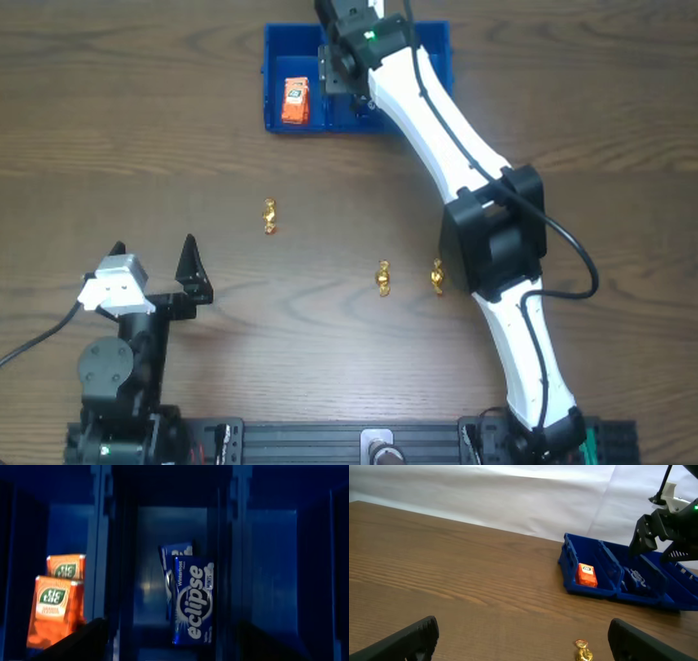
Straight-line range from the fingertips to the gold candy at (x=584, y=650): 22.0 centimeters.
